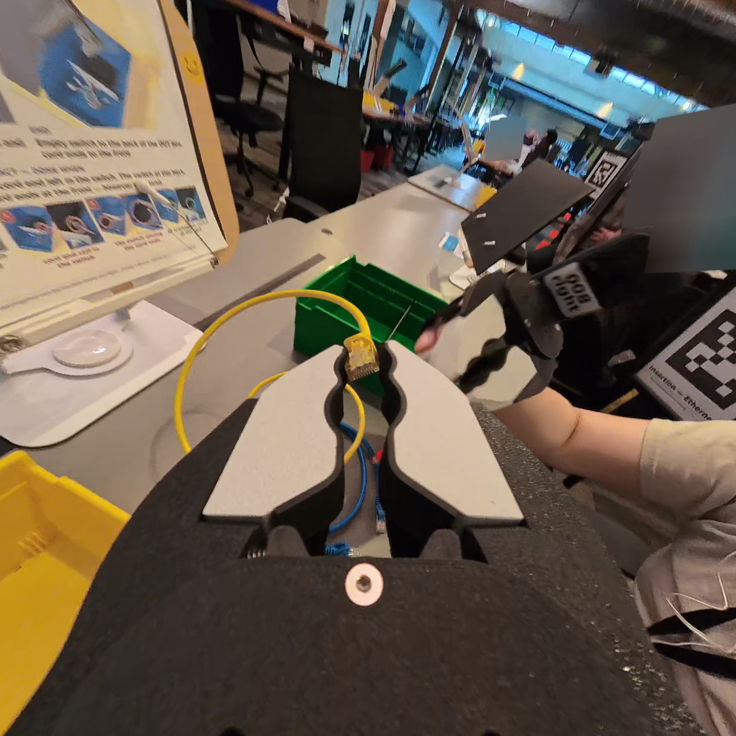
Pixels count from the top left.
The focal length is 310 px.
Input: When you look at this photo, can you tell me which of the two, point (618, 28) or point (533, 222), is positioned farther away from the camera that took it?
Output: point (618, 28)
Input: Estimate the distance that separates point (533, 222) and point (735, 79). Answer in inches.
Output: 254.1 inches
Input: Which would the camera see as farther away: point (735, 79) or point (698, 566)?
Output: point (735, 79)
Input: quick q: point (44, 428) under 5 inches from the cam?
Output: no
Input: Please tell me the depth of point (368, 646) as seen from the camera. Answer in inches.
Output: 1.7 inches
Input: In this image, is point (215, 697) over 1 inch away from the camera?
Output: yes
